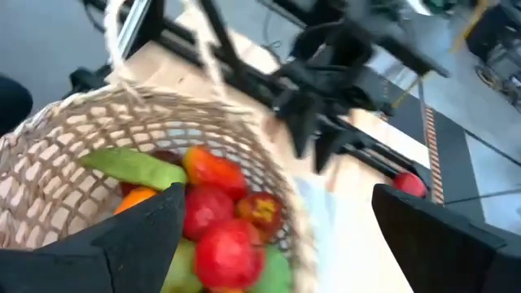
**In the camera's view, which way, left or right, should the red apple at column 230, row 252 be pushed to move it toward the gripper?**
Right

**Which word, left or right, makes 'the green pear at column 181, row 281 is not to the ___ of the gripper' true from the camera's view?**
Right

